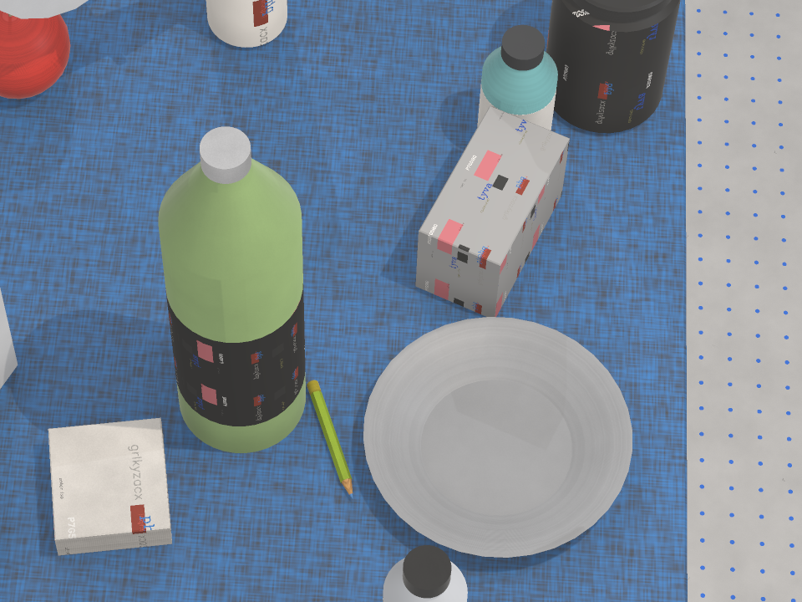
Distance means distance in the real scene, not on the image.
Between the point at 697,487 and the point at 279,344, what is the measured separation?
3.338 feet

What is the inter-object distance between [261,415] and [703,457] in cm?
97.2

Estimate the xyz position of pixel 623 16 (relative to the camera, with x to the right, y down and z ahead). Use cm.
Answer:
(15.3, -19.6, 173.8)

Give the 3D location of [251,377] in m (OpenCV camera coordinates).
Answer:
(-0.097, 0.050, 1.633)

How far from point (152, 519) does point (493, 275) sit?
0.940ft

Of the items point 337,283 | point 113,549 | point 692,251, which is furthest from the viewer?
point 692,251

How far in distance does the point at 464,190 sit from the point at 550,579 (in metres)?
0.276

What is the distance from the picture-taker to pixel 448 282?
1.767 meters

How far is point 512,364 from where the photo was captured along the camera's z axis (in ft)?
5.754

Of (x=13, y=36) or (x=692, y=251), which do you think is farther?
(x=692, y=251)

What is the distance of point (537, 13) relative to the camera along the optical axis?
1.917 meters

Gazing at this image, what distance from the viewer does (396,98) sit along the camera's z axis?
1875mm

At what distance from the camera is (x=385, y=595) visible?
1.579 m

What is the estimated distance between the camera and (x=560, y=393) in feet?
5.723

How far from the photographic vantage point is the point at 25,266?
5.890ft

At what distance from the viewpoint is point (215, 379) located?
1.636 m

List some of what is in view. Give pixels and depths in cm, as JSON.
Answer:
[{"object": "plate", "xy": [498, 436], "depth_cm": 173.1}, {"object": "box", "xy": [109, 487], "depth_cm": 168.0}]

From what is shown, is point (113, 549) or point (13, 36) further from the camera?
point (13, 36)
